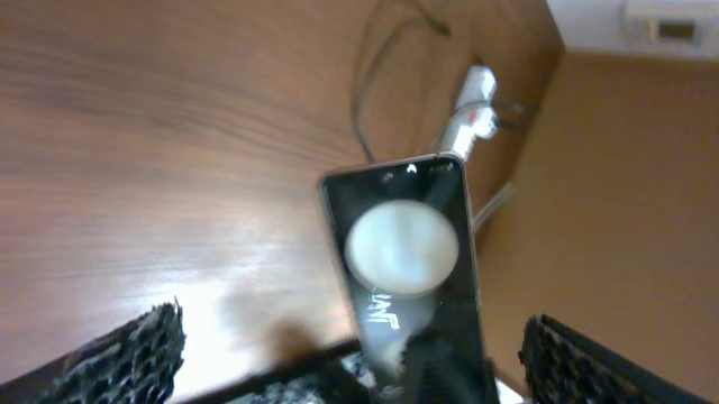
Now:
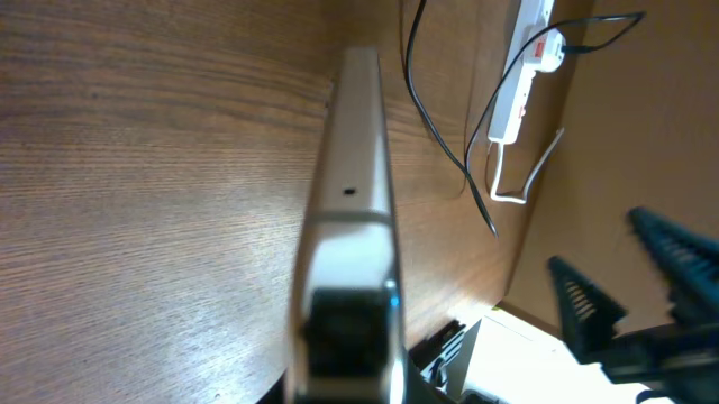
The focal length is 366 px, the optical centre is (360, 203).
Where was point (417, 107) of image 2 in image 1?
[362, 145]
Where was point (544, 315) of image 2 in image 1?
hidden
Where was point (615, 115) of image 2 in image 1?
[553, 179]
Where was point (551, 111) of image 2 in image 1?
[499, 167]
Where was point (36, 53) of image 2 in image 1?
[114, 83]
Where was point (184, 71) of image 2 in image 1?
[193, 101]
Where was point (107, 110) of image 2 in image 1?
[143, 118]
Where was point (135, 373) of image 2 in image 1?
[121, 288]
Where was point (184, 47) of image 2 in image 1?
[196, 88]
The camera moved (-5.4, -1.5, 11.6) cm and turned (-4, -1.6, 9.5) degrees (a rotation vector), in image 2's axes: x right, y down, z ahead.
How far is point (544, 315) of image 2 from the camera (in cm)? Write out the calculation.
Match in image 1: hidden, so can't triangulate
Depth: about 88.9 cm
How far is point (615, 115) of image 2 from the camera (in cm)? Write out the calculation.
Match in image 1: (553, 179)
Lens distortion: small
With the camera's turn undone = (553, 179) rotated by (4, 1.6, -9.5) degrees = (559, 119)
Disparity in x = 559 - 615 = -56 px
Pixels from centre = 559 - 360 = 199 px
Depth = (focal length * move right - pixels from centre * move ahead) / disparity = (366 * (-5.4) - 199 * 11.6) / (-56) = (-1976.4 - 2308.4) / (-56) = -4284.8 / (-56) = 76.5 cm
